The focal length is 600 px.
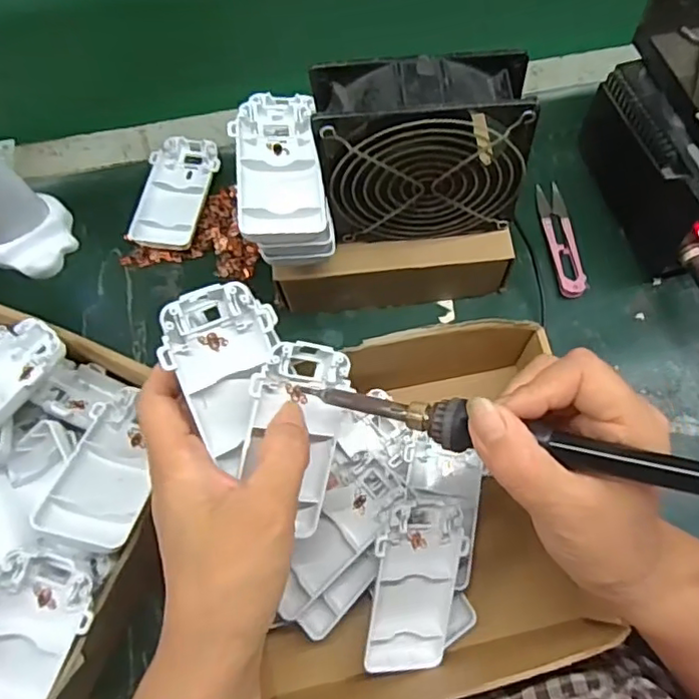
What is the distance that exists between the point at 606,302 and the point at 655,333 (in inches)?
1.67

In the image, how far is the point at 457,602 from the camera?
0.362 m

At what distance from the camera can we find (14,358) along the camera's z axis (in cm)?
37.4

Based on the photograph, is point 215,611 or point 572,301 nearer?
point 215,611

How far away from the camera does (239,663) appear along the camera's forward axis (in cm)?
26.8

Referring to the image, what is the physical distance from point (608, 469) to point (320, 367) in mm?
146

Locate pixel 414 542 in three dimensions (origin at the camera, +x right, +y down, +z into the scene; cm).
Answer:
(3.8, 10.6, 33.8)

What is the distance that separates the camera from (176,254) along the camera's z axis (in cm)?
46.9

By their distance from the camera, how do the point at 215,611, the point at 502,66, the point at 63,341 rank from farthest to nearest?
the point at 63,341
the point at 502,66
the point at 215,611

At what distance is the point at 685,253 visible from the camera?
40.7 cm

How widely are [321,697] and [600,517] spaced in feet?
0.676

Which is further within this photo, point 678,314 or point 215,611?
point 678,314

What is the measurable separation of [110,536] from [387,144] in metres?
0.243

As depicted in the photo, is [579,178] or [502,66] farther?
[579,178]

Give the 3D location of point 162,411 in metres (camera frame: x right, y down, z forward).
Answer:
(-0.084, 0.028, 0.295)

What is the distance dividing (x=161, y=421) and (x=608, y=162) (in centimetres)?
38.1

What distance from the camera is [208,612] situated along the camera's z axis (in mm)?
259

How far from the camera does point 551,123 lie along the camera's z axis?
49.5 centimetres

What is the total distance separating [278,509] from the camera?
0.876 ft

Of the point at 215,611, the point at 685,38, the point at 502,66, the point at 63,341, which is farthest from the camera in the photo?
the point at 685,38

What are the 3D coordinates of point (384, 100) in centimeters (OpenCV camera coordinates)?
(1.9, -13.0, 30.7)

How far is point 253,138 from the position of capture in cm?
35.6

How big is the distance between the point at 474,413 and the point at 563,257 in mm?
255
